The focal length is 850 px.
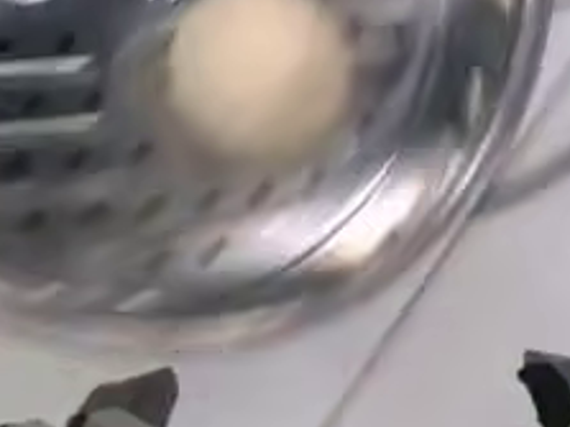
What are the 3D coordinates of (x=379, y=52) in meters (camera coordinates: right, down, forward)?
(0.042, -0.071, 0.368)

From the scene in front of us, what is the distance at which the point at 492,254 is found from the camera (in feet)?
1.899

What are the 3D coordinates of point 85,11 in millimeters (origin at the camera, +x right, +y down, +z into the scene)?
(-80, -82, 341)

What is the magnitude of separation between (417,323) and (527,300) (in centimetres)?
8.8

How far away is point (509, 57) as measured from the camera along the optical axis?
13.20 inches

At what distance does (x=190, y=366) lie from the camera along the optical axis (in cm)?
51.4

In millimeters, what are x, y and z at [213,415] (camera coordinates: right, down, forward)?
(-43, 122, 521)

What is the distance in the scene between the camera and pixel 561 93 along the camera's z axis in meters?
0.589

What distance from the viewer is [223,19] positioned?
0.328m

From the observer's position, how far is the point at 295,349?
0.538m

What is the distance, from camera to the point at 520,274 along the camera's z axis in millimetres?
587

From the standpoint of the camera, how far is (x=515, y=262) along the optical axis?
0.585 m

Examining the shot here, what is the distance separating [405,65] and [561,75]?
262 mm

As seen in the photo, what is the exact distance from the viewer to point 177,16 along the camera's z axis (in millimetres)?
347
